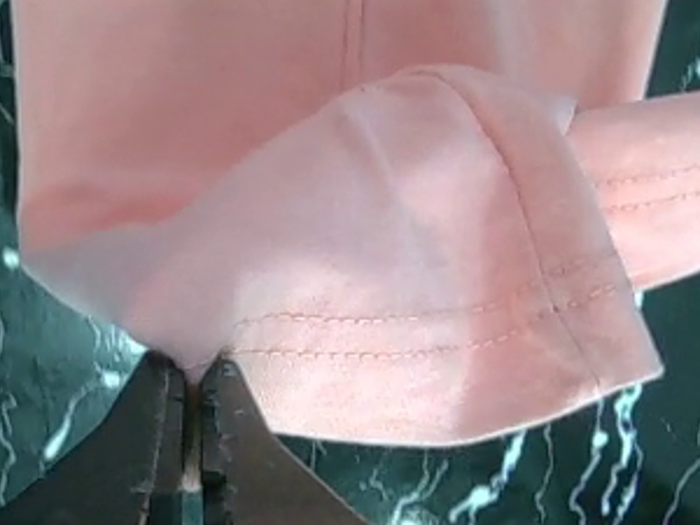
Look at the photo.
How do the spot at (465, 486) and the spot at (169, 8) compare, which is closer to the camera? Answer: the spot at (169, 8)
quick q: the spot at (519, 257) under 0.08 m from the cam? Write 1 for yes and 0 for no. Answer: 0
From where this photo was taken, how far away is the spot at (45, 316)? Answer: 0.300 m
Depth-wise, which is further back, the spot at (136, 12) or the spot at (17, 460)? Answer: the spot at (17, 460)
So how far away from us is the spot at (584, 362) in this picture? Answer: 0.173 m
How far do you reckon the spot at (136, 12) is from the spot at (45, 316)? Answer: 0.107 m
